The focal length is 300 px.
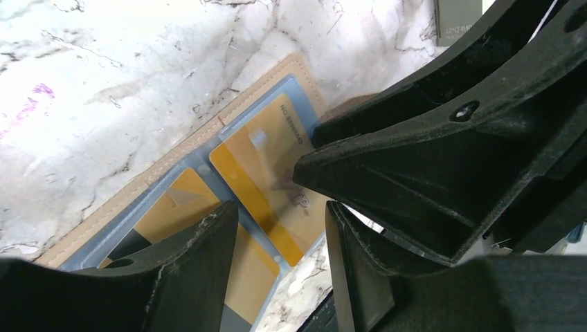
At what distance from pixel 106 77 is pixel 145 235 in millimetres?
66

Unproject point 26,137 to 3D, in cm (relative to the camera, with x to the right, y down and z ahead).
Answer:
(-9.4, -1.1, 10.3)

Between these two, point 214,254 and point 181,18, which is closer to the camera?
point 214,254

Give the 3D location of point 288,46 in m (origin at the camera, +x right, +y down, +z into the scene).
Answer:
(-0.004, -0.065, 0.158)

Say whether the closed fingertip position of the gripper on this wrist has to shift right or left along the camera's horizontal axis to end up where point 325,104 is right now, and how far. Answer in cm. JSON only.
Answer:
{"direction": "right", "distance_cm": 2.5}

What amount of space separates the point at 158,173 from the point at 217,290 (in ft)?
0.186

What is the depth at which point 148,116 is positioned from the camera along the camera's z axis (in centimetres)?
12.5

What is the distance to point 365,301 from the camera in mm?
71

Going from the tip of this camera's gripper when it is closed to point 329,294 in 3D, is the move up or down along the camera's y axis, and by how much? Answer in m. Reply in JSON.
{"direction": "down", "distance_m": 0.074}

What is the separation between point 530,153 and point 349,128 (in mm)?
84

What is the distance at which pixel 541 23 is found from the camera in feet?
0.364

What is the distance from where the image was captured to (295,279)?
19.6 cm

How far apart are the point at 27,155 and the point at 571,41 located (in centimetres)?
16.6

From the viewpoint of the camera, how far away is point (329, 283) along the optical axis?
0.218m

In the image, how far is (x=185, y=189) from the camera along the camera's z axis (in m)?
0.134

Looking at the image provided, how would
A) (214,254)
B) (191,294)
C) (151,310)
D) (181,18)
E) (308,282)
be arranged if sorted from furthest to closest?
(308,282) > (181,18) > (214,254) > (191,294) > (151,310)

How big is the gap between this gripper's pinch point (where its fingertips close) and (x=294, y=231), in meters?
0.033

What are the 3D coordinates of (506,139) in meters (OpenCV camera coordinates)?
(0.067, -0.010, 0.094)

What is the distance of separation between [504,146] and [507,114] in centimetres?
1.5

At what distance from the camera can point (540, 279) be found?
3.2 centimetres

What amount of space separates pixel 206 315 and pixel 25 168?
3.23 inches

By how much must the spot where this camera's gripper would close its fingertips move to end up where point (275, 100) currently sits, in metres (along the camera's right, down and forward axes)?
(-0.004, -0.055, 0.008)

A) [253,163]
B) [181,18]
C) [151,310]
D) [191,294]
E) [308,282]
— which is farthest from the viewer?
[308,282]

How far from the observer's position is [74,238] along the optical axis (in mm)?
117

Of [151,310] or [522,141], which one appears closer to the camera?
[151,310]

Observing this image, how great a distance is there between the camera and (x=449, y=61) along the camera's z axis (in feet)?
0.417

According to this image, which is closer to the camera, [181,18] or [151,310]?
[151,310]
